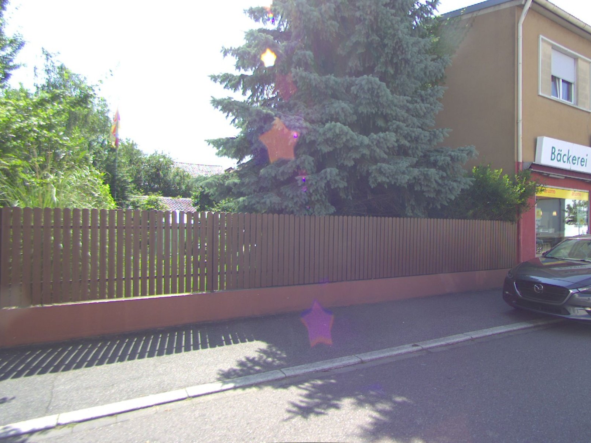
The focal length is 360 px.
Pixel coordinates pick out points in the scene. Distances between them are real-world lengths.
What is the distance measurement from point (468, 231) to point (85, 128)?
23750 mm

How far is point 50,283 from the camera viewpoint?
4.86 metres

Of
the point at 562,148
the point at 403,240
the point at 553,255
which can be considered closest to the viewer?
the point at 553,255

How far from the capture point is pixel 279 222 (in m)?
6.34

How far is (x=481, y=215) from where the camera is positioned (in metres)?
9.01

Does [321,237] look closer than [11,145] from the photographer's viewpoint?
No

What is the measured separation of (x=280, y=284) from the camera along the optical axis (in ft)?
20.8

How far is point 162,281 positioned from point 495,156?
9.27 m

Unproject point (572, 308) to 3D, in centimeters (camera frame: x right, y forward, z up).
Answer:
(419, 530, -127)

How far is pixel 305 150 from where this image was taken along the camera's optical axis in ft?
21.4

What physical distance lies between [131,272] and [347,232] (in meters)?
3.80

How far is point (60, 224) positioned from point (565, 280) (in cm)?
738

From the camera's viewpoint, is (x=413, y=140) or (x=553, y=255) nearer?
(x=553, y=255)

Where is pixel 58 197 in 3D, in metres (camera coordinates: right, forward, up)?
(-3.74, 5.95, 0.36)

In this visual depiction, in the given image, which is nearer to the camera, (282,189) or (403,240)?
(282,189)

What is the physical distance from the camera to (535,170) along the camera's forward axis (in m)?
10.0

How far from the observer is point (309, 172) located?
6771 millimetres

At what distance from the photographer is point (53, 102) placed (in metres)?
4.45

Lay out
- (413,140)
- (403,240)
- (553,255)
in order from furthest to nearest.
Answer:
(403,240) > (413,140) > (553,255)

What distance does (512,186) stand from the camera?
8469 millimetres

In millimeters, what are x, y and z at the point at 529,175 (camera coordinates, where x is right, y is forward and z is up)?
(6643, 10007, 1249)

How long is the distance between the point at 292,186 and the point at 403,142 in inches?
84.5

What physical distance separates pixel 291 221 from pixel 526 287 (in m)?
4.08
